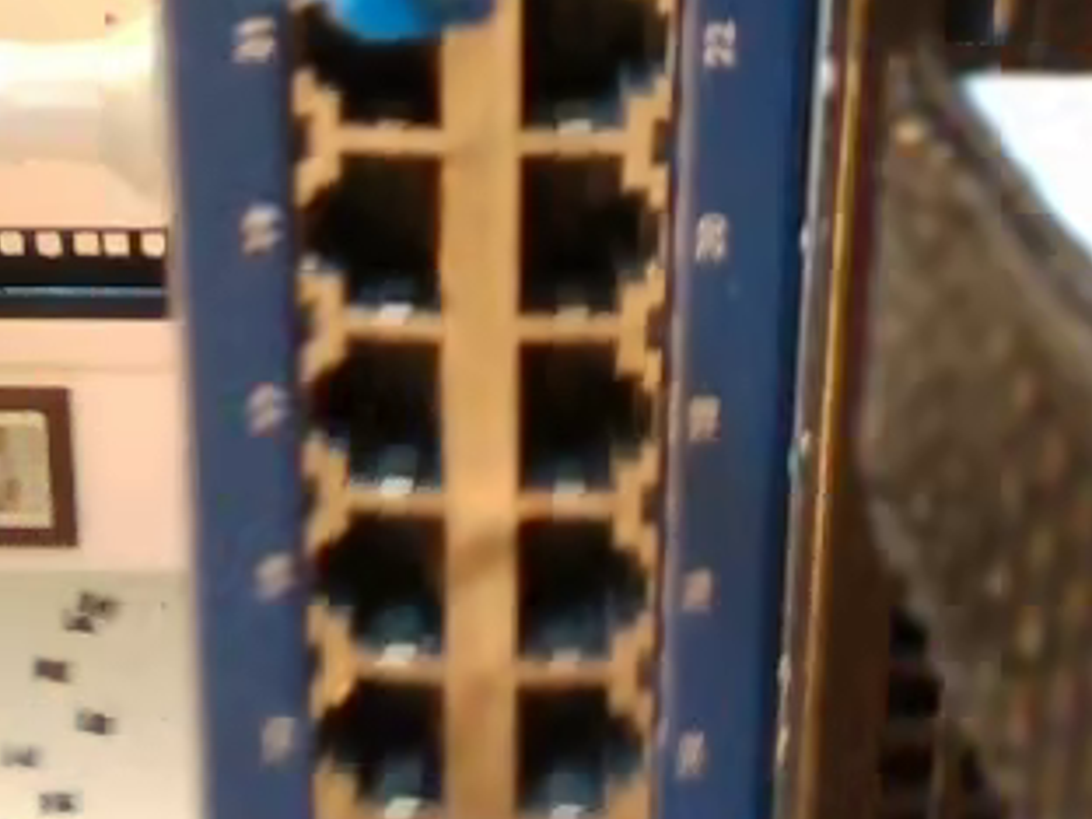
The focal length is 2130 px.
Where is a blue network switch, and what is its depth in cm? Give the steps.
Pixel: (495, 260)
Edge pixels: (176, 101), (806, 101)
Apparent span = 806 - 176 = 630 px
Real span ~ 4.3 cm
Distance = focal length * real span / apparent span = 2130 * 4.3 / 630 = 14.5 cm
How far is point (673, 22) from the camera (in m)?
0.142
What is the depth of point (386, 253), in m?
0.153
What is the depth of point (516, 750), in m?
0.166
